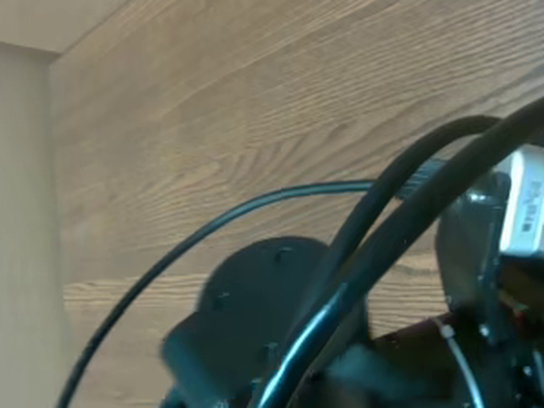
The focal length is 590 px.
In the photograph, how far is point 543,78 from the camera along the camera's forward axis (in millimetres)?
387

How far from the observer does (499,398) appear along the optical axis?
0.753 feet

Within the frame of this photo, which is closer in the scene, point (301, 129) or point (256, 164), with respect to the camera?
point (301, 129)

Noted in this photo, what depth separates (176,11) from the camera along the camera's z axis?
71.7cm

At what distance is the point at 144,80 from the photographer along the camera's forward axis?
77.4 centimetres

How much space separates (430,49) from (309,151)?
147 millimetres

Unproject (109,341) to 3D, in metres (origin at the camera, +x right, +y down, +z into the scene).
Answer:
(-0.238, 0.203, 0.856)

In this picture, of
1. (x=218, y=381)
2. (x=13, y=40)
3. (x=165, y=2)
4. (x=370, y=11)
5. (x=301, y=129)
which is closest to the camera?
(x=218, y=381)

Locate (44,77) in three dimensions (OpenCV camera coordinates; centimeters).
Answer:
(-39.4, -21.9, 102.8)

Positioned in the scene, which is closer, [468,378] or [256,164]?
[468,378]

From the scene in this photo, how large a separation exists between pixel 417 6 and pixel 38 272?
30.34 inches

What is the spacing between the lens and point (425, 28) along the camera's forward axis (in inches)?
17.90

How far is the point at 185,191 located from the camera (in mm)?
702

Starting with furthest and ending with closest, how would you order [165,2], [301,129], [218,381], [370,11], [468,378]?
1. [165,2]
2. [301,129]
3. [370,11]
4. [468,378]
5. [218,381]

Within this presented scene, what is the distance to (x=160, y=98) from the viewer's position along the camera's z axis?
2.439 feet

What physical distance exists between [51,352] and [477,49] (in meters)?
0.84

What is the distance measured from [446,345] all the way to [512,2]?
0.27 meters

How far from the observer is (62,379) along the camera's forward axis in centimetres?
98.1

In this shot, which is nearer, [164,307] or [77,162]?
[164,307]

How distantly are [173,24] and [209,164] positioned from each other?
7.35 inches

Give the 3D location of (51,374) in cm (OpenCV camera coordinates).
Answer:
(-36.8, 28.5, 97.0)

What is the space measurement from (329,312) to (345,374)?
0.12 meters

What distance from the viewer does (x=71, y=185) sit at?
0.95 metres
